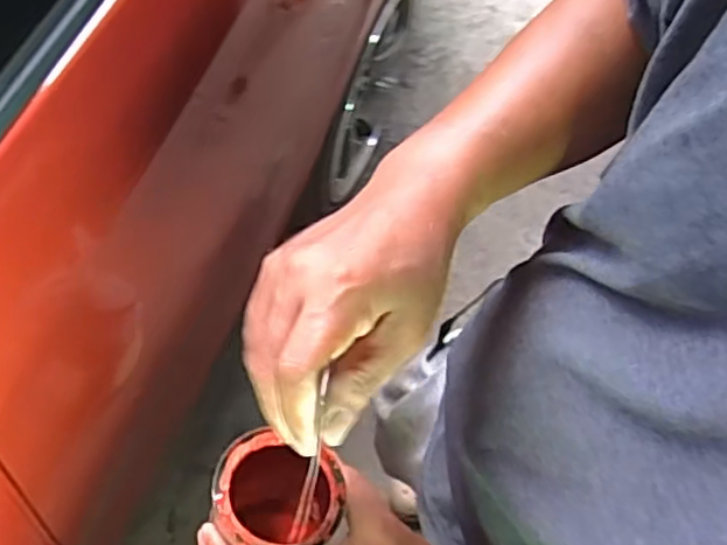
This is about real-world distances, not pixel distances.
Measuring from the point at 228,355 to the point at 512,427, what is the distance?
45.44 inches

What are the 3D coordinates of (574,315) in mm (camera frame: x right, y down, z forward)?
(106, 22, 398)

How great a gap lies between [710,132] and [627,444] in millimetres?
142

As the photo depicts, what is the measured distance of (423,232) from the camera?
0.360m

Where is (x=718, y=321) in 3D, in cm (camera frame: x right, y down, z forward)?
(14.2, 1.9, 32.5)

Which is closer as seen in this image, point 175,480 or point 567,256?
point 567,256

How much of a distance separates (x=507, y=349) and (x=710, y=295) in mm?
141

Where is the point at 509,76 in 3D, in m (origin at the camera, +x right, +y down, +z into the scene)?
(0.081, -0.111, 0.435)

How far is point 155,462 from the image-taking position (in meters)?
1.444

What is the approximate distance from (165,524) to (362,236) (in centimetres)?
118.2

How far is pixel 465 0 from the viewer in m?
2.124

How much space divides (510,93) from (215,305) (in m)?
1.124

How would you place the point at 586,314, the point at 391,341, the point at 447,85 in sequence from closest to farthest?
1. the point at 391,341
2. the point at 586,314
3. the point at 447,85

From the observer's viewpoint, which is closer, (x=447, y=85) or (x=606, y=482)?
(x=606, y=482)

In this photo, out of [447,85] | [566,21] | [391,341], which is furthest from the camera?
[447,85]

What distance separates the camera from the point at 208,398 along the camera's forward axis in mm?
1511

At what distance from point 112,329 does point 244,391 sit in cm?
52.3

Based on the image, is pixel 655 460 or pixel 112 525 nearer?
pixel 655 460

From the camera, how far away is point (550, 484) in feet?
1.289

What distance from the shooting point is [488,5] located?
211.1 cm

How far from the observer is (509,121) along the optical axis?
40.6 cm

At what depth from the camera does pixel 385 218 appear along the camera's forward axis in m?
0.357

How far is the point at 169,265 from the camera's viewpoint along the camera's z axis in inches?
54.22
